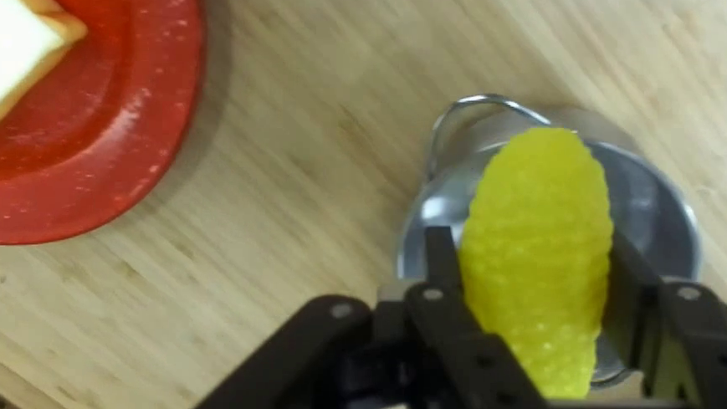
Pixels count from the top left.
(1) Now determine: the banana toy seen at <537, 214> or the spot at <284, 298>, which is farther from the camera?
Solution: spot at <284, 298>
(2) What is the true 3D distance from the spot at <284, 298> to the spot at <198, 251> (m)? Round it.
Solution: 0.05
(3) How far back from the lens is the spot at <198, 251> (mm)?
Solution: 352
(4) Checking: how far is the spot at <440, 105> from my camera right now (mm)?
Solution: 280
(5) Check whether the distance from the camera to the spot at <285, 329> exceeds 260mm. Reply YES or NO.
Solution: NO
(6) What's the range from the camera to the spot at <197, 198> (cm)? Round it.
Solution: 33
